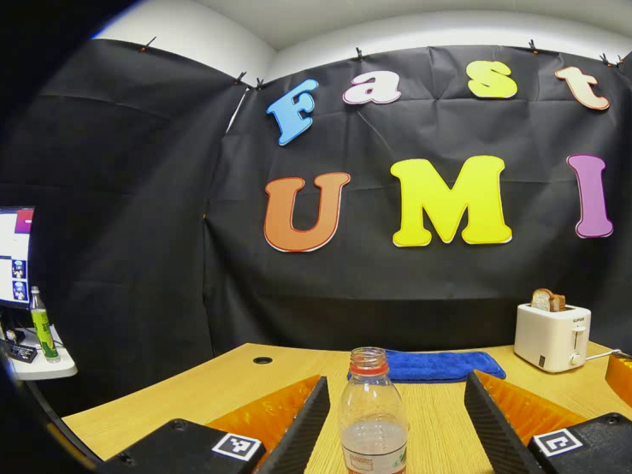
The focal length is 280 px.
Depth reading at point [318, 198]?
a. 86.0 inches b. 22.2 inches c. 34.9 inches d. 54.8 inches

c.

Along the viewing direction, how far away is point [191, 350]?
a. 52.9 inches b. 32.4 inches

b.

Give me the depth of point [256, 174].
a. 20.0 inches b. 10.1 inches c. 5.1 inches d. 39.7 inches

d.

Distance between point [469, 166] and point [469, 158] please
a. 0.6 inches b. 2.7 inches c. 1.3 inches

c.

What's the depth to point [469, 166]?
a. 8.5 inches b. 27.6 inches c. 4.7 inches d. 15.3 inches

b.

